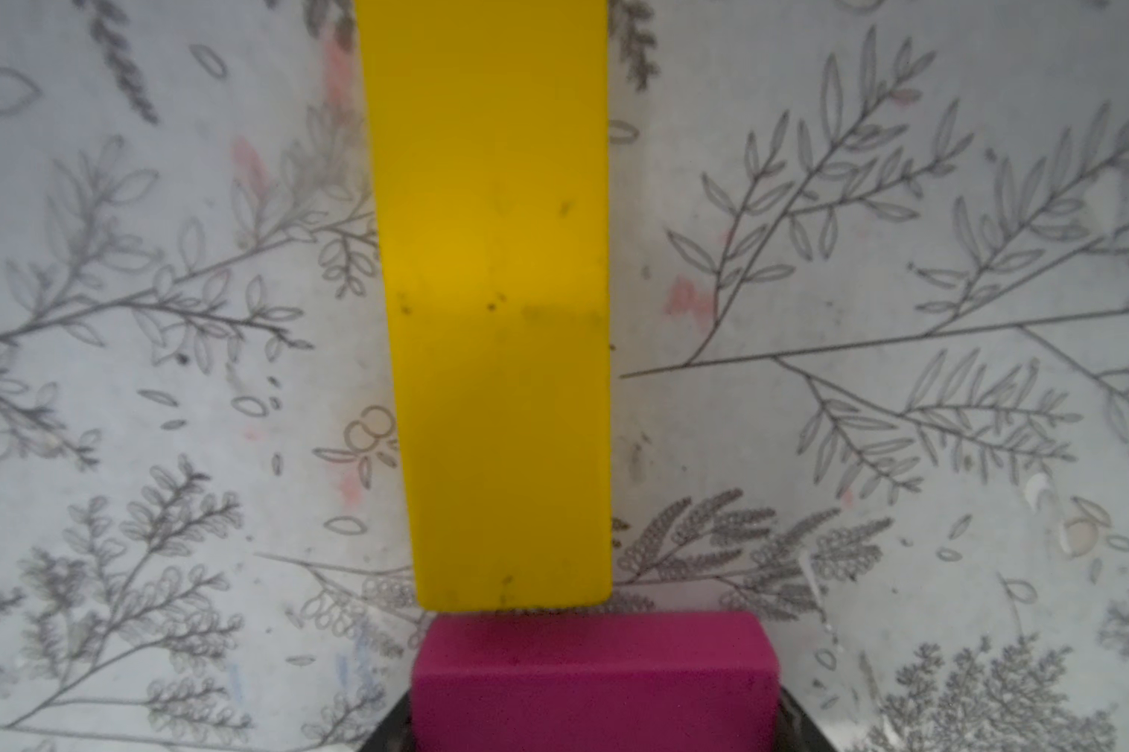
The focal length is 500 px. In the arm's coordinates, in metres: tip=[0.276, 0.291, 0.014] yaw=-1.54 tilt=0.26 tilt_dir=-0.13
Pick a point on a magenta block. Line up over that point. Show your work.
Magenta block: at (592, 678)
Going straight down, the gripper lands at: (599, 713)
Offset right in the image ≈ -0.002 m
Offset up in the image ≈ 0.015 m
Image right, in the arm's axes = (cos(yaw), sin(yaw)) = (cos(-1.54), sin(-1.54)) = (0.031, -1.000)
Image up, in the arm's axes = (-sin(yaw), cos(yaw)) = (1.000, 0.031)
Move = offset right × image right + offset up × image up = -0.002 × (0.031, -1.000) + 0.015 × (1.000, 0.031) = (0.015, 0.002) m
Target = tip + move = (0.276, 0.291) + (0.015, 0.002) = (0.291, 0.293) m
Length of the move = √(0.015² + 0.002²) = 0.015 m
Lined up already (within 0.02 m)? 0.015 < 0.02, so yes
